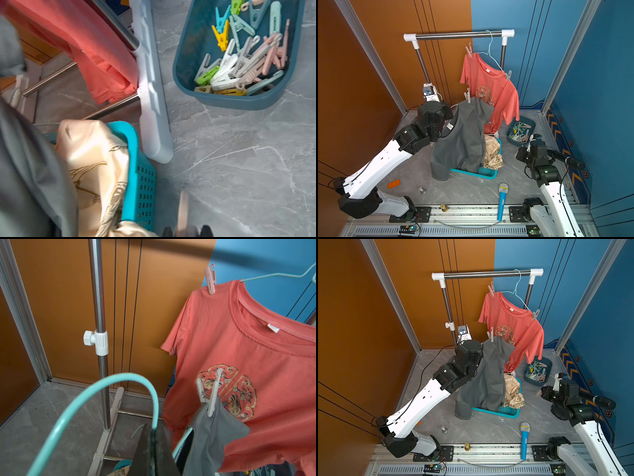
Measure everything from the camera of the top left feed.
Report the depth value at the spot at x=40, y=193.
About 240 millimeters
How far away does the spot at x=42, y=1 sit from the point where this was shot?
About 185 millimeters
Estimate the camera's range to the spot at x=193, y=181.
About 296 millimeters
The spot at x=264, y=182 is how far from the camera?
About 244 millimeters
How far apart, point to point, are the spot at x=237, y=49 and the spot at x=40, y=193?
About 325 millimeters
Range to the spot at x=139, y=85?
About 358 millimeters
